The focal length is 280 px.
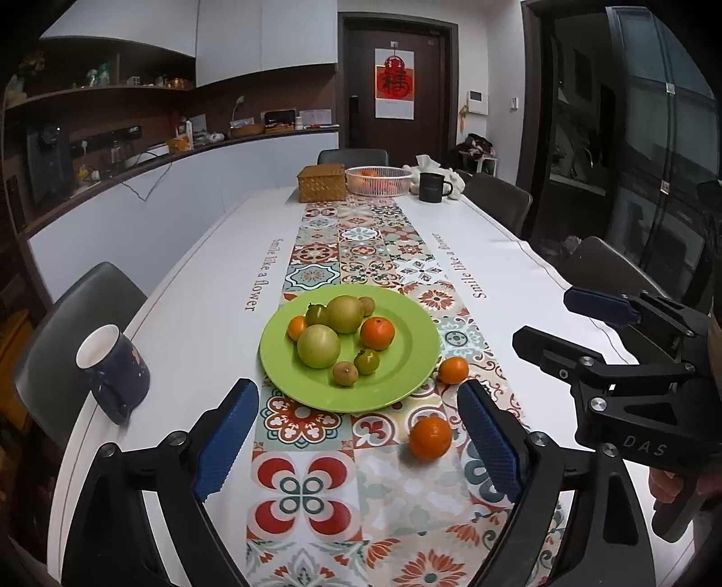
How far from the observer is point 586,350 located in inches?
3.65

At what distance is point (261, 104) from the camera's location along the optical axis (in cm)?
162.3

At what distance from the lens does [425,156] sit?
37.47 inches

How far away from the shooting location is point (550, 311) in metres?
0.401

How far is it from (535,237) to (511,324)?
1.866 m

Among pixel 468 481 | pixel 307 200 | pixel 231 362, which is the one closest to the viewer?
pixel 468 481

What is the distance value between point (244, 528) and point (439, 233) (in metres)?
0.677

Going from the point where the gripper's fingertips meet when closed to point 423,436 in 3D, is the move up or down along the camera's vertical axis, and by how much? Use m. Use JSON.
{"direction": "down", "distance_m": 0.076}

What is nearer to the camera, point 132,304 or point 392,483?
point 392,483

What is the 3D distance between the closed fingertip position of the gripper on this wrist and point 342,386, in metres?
0.167

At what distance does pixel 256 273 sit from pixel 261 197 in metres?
0.632

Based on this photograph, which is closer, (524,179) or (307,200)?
(307,200)

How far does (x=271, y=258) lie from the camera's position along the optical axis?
548 millimetres

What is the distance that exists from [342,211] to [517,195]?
54.7cm

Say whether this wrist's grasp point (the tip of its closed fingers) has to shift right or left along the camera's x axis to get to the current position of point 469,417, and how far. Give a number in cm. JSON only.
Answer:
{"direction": "right", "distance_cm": 4.5}

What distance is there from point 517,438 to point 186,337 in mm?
424

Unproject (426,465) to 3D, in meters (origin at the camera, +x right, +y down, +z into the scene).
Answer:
(0.063, 0.146, 0.221)

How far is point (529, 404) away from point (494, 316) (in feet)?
0.538

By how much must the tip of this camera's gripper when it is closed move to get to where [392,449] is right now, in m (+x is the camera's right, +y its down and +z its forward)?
(0.033, 0.100, 0.107)

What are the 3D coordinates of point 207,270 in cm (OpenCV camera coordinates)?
(-31.6, -7.7, 52.1)

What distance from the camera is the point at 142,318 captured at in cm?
39.4

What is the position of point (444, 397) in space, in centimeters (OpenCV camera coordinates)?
(9.5, 9.9, 28.4)

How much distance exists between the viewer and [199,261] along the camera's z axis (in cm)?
56.1

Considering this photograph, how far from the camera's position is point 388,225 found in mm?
681

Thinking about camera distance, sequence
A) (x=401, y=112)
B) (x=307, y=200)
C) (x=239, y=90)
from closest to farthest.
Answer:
(x=307, y=200), (x=239, y=90), (x=401, y=112)

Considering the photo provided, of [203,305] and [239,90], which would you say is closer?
[203,305]

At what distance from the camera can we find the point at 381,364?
1.043 feet
